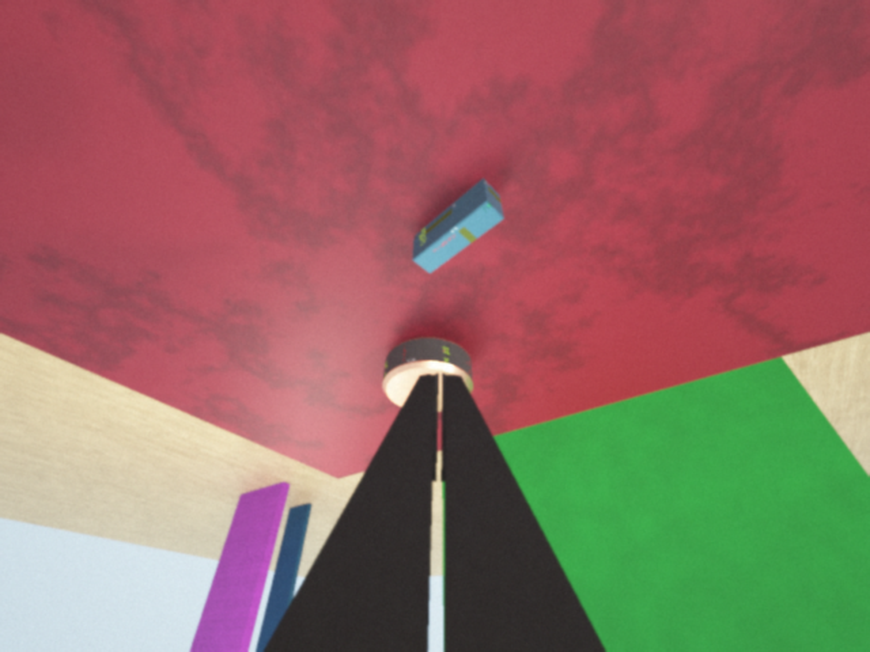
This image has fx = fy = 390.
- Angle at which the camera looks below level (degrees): 42
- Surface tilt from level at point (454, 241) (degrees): 0
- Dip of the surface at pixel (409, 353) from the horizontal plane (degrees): 90
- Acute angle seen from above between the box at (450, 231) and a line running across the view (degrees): 44
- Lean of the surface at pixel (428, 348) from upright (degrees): 0
